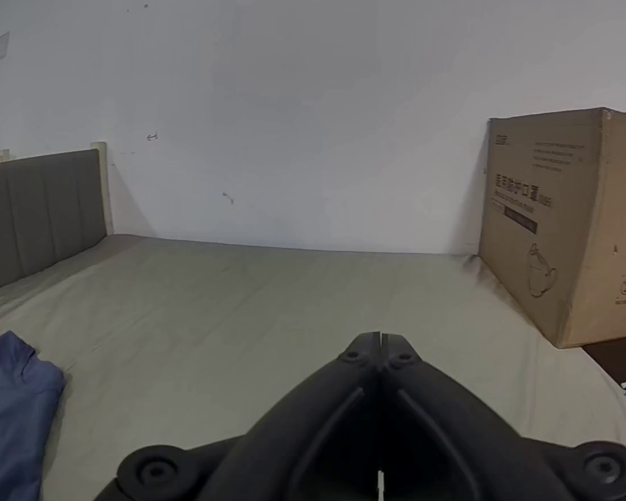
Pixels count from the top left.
Please identify which of the surface at column 207, row 385 and the surface at column 357, row 41 is nearest the camera.
Answer: surface at column 207, row 385
How far does the camera sit from the surface at column 168, row 204, in centimetres? Leave out the unit.
Answer: 122.0
From this vantage point, how far off is the surface at column 446, row 292, in centimetres? Leave out the unit.
Answer: 81.4
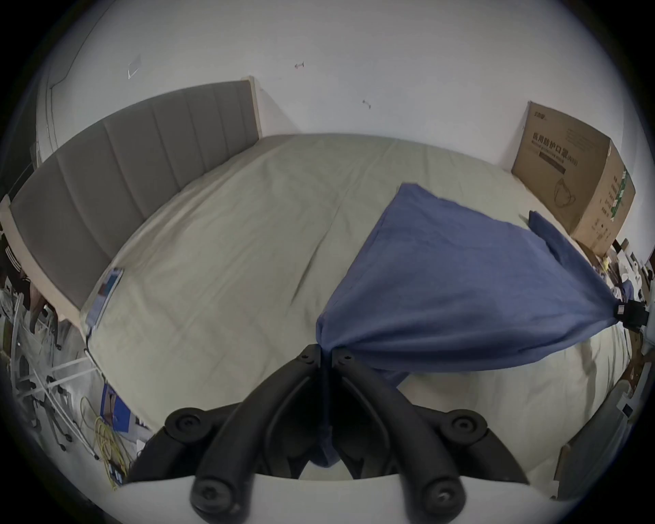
Please identify which of the surface at column 265, row 272 and the surface at column 413, row 399 is nearest the camera.
Answer: surface at column 413, row 399
How far does the camera sit from the surface at column 448, row 229, in centimetres? Leave out the unit.
Answer: 29.2
From this vantage point, how far off is the surface at column 188, row 121, in centimetres? Leave out the unit.
Answer: 42.7
